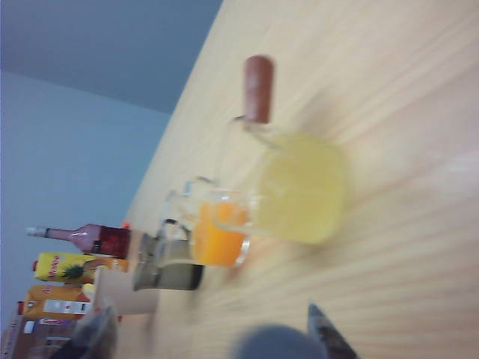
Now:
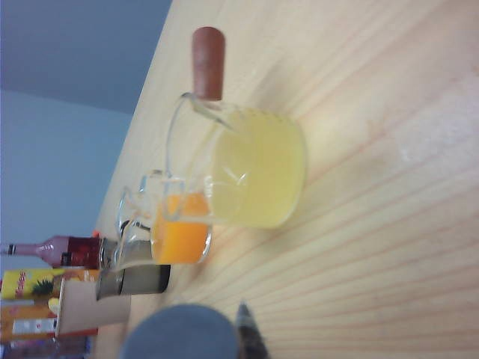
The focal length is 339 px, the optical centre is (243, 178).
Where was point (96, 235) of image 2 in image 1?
[126, 227]
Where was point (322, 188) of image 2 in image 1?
[363, 212]
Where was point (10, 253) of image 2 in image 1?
[45, 236]
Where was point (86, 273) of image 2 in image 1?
[115, 262]
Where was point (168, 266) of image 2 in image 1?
[201, 266]
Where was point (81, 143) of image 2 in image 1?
[116, 137]
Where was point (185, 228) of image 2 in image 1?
[225, 233]
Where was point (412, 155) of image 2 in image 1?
[452, 194]
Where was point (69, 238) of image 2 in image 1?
[101, 228]
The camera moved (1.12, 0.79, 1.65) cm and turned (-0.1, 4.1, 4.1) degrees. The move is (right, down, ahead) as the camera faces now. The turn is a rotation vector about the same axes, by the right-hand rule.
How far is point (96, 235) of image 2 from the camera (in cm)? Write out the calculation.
Same point in image 1: (126, 227)
Lens distortion: small
Without the rotation = (126, 227) rotated by (0.1, -4.1, -4.1) degrees = (102, 237)
Disparity in x = 102 − 96 = 6 px, too small to triangulate
Depth by eye ≈ 118.9 cm
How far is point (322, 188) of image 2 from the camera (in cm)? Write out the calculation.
Same point in image 1: (363, 212)
Lens distortion: small
Without the rotation = (363, 212) rotated by (0.1, -4.1, -4.1) degrees = (338, 203)
Disparity in x = 338 − 322 = 16 px
Pixels from centre = 338 − 243 = 95 px
Depth = (focal length × move right − pixels from centre × move ahead) ÷ disparity = (339 × 1.12 − 95 × 1.65) ÷ 16 = (379.68 − 156.75) ÷ 16 = 222.93 ÷ 16 = 13.9 cm
